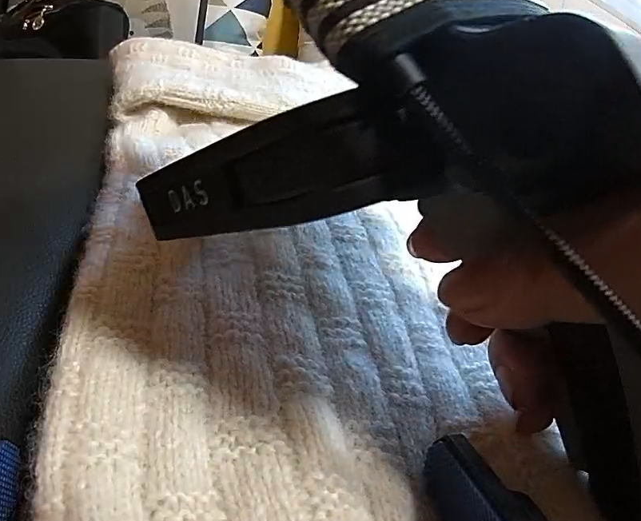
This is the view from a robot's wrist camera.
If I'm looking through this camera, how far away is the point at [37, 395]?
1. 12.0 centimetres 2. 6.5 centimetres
1.
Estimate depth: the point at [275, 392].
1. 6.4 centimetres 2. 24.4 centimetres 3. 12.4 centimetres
3.
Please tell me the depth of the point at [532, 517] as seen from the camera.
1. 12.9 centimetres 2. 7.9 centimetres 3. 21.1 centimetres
2.
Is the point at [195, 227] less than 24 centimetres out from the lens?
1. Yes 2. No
1.
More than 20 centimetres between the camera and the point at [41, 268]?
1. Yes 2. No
2.
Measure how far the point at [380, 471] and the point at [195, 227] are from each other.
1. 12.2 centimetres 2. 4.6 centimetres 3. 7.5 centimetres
3.
